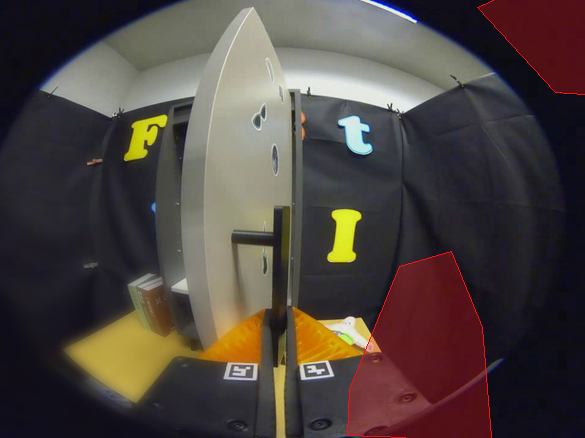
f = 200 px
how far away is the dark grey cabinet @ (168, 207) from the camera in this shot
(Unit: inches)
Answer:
18.8 in
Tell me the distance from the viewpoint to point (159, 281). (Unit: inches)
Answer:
23.2 in
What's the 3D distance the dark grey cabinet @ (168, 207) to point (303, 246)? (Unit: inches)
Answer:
26.0 in
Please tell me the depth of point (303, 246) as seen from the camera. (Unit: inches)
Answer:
38.1 in
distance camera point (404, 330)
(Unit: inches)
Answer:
31.7 in
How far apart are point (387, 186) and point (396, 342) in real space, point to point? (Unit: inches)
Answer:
39.9 in
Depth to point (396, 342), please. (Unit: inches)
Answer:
32.3 in
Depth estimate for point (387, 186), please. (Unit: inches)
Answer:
38.0 in
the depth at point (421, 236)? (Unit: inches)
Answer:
33.4 in
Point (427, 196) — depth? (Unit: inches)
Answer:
32.4 in
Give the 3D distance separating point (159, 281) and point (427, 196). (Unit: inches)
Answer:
49.0 in
